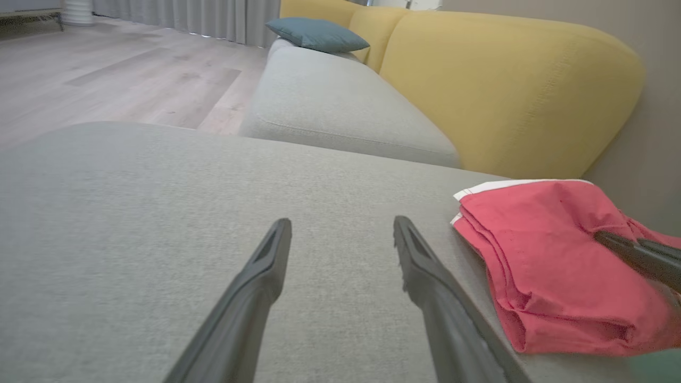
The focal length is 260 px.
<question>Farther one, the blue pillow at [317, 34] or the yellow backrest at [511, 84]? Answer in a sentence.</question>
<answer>Of the blue pillow at [317, 34] and the yellow backrest at [511, 84], the one farther from the camera is the blue pillow.</answer>
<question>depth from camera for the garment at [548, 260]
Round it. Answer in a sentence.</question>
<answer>Relative to the camera, the garment at [548, 260] sits at a depth of 21 cm.</answer>
